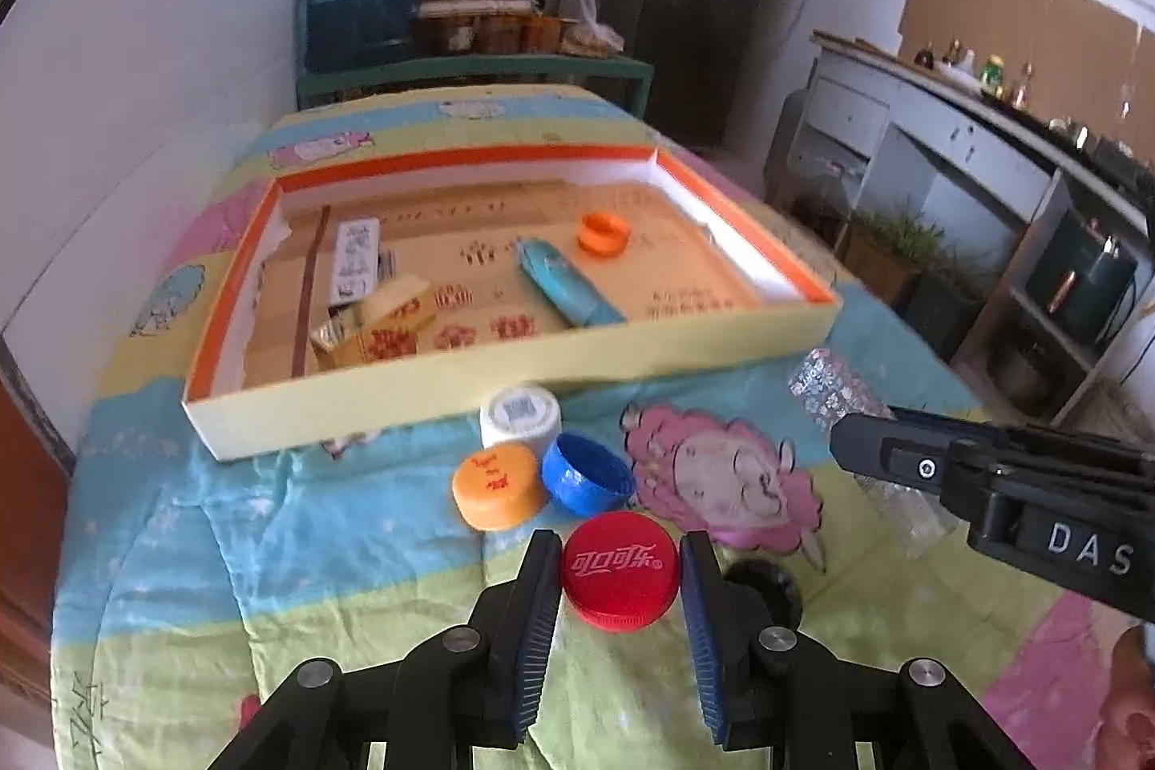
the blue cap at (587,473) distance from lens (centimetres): 16.1
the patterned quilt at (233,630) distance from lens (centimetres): 10.9
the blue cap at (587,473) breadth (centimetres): 3.0
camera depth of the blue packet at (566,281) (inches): 9.2
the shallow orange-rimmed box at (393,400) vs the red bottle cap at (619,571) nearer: red bottle cap
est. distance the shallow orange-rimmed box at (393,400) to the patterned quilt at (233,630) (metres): 0.101
